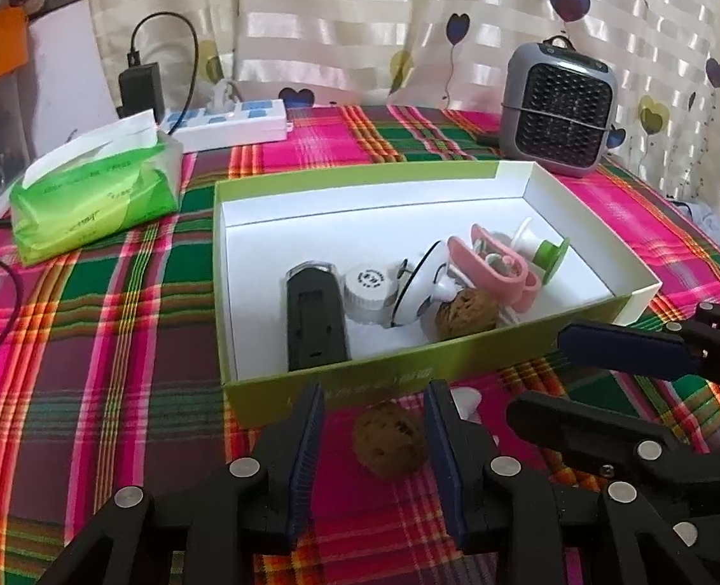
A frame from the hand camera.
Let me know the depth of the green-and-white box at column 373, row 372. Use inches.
The camera is 5.6 in from the green-and-white box at column 373, row 372.

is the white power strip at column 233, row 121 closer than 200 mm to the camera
no

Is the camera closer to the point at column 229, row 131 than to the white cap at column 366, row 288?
no

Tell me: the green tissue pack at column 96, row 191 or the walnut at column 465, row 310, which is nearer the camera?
Going with the walnut.

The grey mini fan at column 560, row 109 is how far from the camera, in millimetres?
Roughly 319 mm from the viewpoint.

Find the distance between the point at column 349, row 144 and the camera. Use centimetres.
37.0 cm, roughly.

